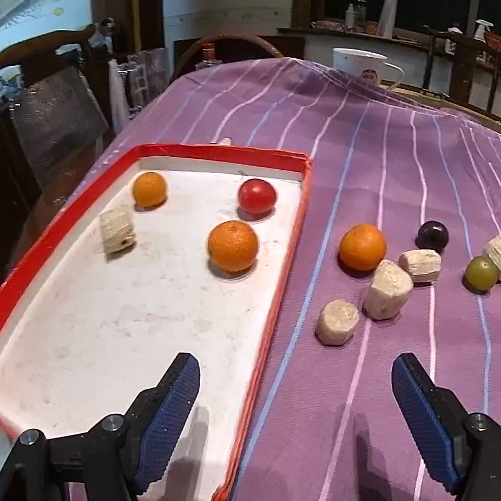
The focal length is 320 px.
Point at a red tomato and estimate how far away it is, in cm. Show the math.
Pixel: (255, 196)
Edges: (241, 185), (272, 210)
Size in pixels = sqrt((272 - 241)^2 + (210 - 185)^2) = 40 px
Real size ≈ 3.3 cm
Distance from the camera = focal length * real size / size in pixels = 320 * 3.3 / 40 = 26.4 cm
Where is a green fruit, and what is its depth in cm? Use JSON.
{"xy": [481, 272], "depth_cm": 21.5}
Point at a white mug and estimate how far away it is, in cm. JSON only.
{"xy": [358, 66], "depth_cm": 47.2}
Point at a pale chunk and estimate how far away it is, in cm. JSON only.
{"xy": [116, 230], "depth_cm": 21.5}
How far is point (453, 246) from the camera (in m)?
0.260
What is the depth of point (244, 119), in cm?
39.1
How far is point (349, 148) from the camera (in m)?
0.364
